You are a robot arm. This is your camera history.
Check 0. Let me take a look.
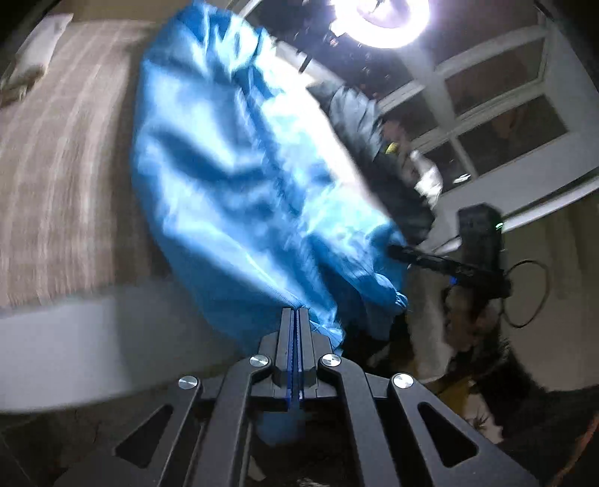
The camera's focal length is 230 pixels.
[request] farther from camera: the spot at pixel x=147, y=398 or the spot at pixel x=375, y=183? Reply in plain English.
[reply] The spot at pixel x=375, y=183.
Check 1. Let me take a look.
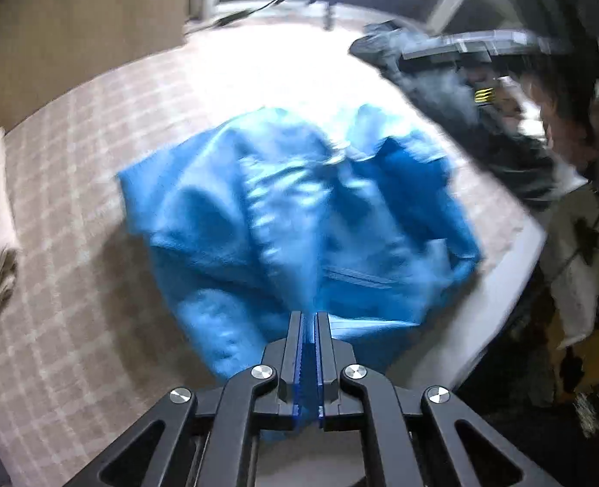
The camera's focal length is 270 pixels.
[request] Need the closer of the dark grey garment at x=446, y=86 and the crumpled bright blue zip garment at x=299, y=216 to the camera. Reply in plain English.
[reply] The crumpled bright blue zip garment is closest.
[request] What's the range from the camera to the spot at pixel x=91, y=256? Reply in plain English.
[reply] Roughly 19.6 centimetres.
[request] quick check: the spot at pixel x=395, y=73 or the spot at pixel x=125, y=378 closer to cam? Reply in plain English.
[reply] That's the spot at pixel x=125, y=378.
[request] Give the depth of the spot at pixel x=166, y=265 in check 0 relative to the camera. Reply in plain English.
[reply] Its depth is about 18.9 centimetres.
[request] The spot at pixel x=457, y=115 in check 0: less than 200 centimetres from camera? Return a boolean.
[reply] True
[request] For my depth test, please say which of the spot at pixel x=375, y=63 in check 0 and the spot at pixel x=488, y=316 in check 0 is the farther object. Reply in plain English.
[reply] The spot at pixel x=375, y=63 in check 0 is deeper.
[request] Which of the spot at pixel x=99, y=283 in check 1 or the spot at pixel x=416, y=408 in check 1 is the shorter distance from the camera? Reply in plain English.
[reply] The spot at pixel x=416, y=408 in check 1 is closer.
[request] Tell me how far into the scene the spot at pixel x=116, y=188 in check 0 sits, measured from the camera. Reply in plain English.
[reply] Estimated at 16.9 centimetres.
